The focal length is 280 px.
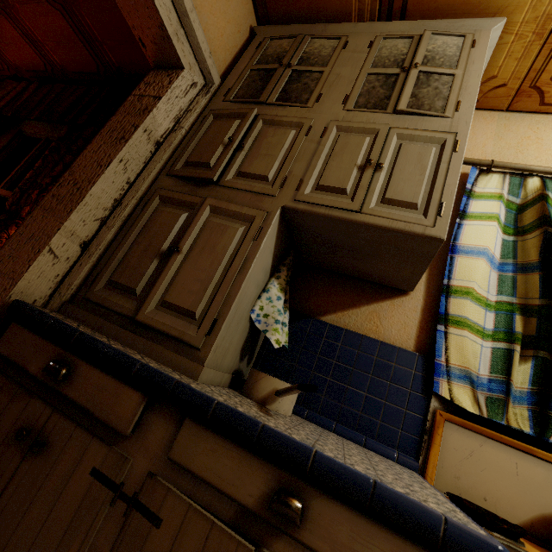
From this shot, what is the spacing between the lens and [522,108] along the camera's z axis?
169 cm

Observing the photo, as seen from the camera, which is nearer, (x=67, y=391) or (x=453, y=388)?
(x=67, y=391)

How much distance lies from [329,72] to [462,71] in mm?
614

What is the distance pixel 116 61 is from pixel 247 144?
2297 millimetres

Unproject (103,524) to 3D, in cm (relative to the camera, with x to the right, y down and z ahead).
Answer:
(-41, 59, 65)

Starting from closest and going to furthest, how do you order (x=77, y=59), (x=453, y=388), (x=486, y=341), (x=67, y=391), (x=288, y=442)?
(x=288, y=442)
(x=67, y=391)
(x=453, y=388)
(x=486, y=341)
(x=77, y=59)

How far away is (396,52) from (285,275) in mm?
1297

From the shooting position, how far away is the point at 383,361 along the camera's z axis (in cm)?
125

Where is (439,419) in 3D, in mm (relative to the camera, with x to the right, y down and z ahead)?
(644, 566, 1087)

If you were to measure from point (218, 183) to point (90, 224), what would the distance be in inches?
22.9

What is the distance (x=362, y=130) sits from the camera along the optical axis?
1223 mm

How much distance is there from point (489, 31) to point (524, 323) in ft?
4.58

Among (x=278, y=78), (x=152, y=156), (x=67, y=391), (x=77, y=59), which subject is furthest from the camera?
(x=77, y=59)

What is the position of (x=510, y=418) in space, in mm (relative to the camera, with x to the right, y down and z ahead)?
(892, 544, 1052)

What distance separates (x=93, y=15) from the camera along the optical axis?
2.26 metres

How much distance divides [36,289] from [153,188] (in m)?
0.64

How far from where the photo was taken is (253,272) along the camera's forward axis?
42.0 inches

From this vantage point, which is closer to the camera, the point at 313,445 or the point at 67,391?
the point at 313,445

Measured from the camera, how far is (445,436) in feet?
3.51

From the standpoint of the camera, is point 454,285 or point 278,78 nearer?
point 454,285

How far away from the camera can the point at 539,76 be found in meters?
1.53

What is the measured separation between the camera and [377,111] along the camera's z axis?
4.12ft

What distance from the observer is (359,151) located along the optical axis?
116 cm
